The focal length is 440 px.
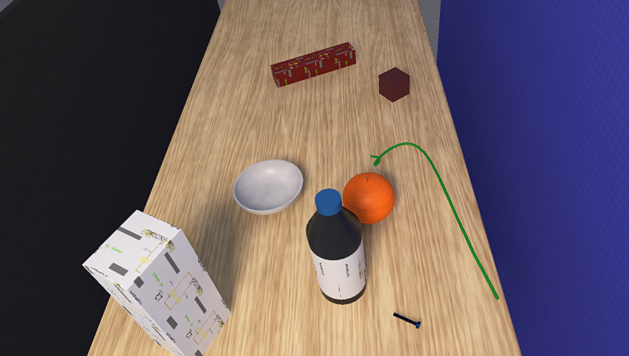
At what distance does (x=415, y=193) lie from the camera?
724mm

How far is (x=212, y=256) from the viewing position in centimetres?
69.3

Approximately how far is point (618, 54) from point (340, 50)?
21.01 inches

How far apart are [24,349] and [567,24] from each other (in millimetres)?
1153

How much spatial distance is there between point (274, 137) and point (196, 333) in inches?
16.88

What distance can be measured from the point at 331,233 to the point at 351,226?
26 millimetres

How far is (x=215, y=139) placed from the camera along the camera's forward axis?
89.8cm

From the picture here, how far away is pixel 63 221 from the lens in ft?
2.993

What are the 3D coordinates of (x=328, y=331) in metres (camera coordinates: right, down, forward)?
(0.019, 0.204, 0.582)

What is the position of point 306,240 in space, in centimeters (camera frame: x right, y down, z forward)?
(-1.2, 9.9, 68.9)

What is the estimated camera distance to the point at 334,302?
60.6cm

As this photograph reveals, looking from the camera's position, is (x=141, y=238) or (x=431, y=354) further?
(x=431, y=354)

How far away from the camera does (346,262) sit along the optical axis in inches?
21.01

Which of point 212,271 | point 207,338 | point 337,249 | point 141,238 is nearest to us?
point 141,238

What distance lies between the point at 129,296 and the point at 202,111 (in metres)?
0.590

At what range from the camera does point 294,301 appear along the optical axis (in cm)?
61.9

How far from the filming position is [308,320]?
1.959ft

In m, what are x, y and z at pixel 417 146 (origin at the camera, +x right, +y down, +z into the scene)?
(0.187, -0.057, 0.795)

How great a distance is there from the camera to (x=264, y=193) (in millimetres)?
766

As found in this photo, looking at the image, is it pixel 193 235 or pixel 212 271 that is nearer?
pixel 212 271

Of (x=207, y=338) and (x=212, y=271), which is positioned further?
(x=212, y=271)

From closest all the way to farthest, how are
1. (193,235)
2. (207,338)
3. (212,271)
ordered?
1. (207,338)
2. (212,271)
3. (193,235)

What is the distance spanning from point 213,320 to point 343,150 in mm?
387
